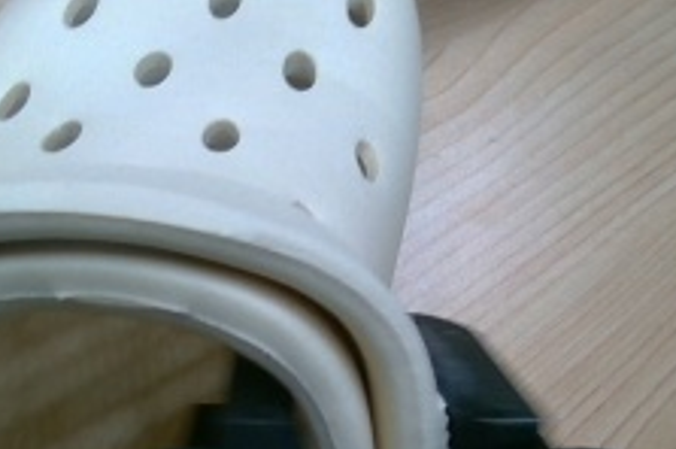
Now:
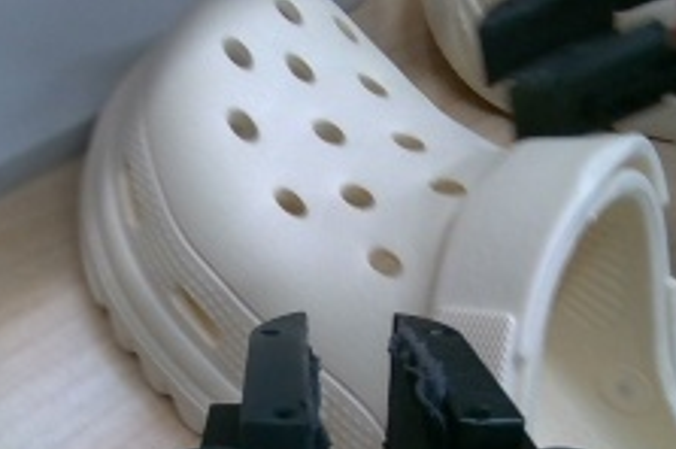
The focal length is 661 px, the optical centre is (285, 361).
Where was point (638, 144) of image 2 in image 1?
moved
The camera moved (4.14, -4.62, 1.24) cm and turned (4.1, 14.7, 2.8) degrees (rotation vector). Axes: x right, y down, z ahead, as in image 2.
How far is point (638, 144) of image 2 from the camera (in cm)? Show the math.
Same point in image 1: it moved, so can't triangulate
Estimated depth ≈ 14.6 cm
